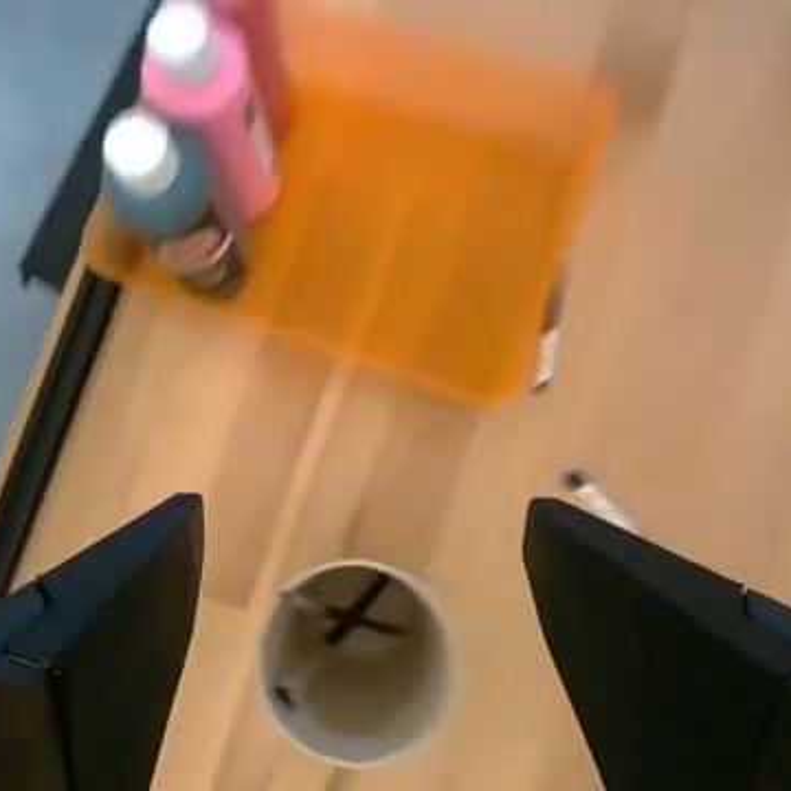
Is the translucent orange tray at (444,143) on the left or right of the gripper as seen in the photo? Tell me briefly.
Right, I think.
Is the pink bottle at (198,91) on the left or right of the gripper as seen in the photo? Tell me briefly.
Left, I think.
Advance the TCP 4 inches along its approach direction: would it remain short of the pink bottle at (198,91)? Answer yes or no.
yes
how far do I still have to push forward to be even with the translucent orange tray at (444,143)
Give it in inches. Tell me briefly.
15.0 inches ahead.
